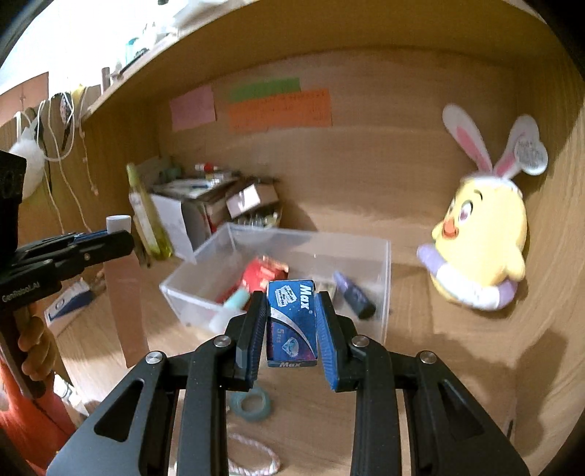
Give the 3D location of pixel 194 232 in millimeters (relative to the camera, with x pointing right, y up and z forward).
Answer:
(-173, 20, 393)

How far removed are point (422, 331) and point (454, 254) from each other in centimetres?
10.2

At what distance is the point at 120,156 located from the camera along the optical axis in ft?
1.35

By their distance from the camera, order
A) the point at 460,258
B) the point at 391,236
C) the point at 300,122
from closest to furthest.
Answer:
the point at 460,258 → the point at 300,122 → the point at 391,236

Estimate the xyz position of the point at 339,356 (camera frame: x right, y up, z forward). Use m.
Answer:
(0.018, -0.039, 0.070)

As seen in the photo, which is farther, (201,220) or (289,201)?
(289,201)

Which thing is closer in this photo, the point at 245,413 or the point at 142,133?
the point at 245,413

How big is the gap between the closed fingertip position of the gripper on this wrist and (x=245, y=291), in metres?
0.19

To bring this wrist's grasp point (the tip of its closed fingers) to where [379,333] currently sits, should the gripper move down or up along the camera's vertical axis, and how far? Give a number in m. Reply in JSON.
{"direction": "down", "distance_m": 0.040}

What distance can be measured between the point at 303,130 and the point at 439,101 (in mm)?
233

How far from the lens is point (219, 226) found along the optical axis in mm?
423

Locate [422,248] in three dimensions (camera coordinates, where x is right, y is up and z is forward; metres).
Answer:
(0.183, -0.007, 0.269)

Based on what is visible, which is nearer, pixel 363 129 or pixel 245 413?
pixel 245 413

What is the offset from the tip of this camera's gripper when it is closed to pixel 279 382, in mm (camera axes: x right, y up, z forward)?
(-11, -113, 82)

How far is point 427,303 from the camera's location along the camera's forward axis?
26.7 centimetres

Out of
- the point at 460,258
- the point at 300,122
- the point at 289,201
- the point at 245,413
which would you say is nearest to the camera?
the point at 245,413

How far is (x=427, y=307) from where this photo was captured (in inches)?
10.26

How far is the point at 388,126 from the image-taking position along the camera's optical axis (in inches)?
11.39

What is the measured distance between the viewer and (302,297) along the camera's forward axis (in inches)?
4.86

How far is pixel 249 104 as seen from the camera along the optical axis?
360mm

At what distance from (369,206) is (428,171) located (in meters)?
0.12

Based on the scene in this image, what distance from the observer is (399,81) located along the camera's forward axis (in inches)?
9.49

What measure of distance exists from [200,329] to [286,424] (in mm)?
175

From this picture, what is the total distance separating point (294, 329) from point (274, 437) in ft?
0.48

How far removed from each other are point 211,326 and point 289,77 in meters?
0.40

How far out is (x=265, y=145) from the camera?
395 millimetres

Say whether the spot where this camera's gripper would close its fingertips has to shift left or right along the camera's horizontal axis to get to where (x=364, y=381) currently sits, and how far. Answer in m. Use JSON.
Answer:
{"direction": "right", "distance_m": 0.023}
